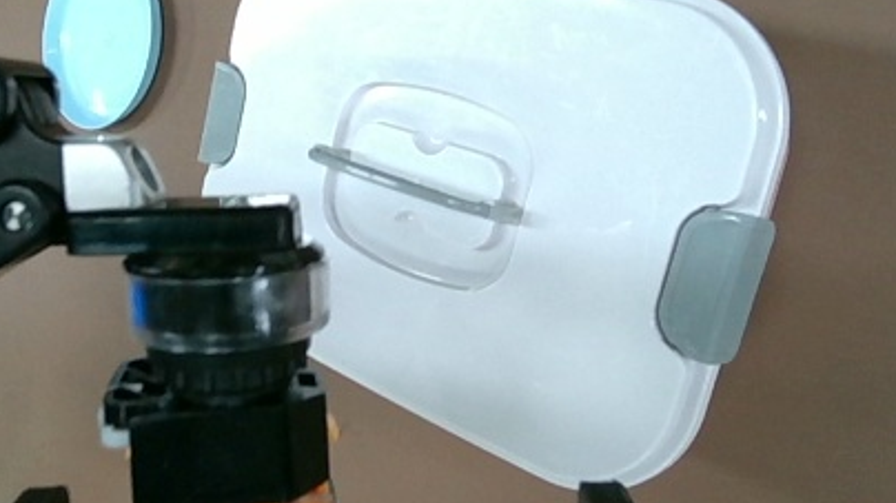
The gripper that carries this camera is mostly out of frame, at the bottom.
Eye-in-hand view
- How far is the switch located at (225, 395) from me, looking through this camera? Tell me briefly.
- That's 14cm.
- How should I move — left/right, up/down — so the gripper aims at the switch located at (225, 395)? Tell me briefly.
- 1cm left and 3cm up, roughly.
